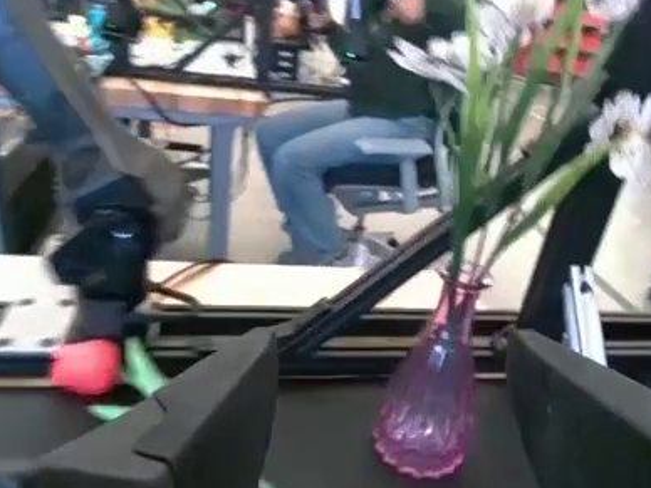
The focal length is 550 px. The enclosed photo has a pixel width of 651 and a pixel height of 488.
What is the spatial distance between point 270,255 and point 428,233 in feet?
6.16

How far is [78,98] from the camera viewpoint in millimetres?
360

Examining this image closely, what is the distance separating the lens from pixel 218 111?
54.36 inches

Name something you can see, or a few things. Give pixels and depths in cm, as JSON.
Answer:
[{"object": "pink vase", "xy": [428, 396], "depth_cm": 35.1}]

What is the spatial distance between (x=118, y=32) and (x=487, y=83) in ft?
4.88

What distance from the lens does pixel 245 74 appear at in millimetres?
1540

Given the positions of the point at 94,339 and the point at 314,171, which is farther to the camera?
the point at 314,171

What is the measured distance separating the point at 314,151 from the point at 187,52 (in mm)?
476

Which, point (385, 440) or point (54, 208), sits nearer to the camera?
point (385, 440)

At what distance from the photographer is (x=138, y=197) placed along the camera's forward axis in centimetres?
36.5

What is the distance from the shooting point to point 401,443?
1.183ft

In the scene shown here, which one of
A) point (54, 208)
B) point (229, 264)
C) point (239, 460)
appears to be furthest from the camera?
point (54, 208)

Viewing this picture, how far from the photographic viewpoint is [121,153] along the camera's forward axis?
1.215ft

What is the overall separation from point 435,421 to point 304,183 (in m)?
1.56

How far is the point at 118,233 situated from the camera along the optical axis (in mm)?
363

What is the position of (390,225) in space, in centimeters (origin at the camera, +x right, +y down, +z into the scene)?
(30.3, -8.5, 253.3)

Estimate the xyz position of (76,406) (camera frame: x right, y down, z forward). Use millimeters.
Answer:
(-173, 113, 380)

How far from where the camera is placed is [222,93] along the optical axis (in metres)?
1.42
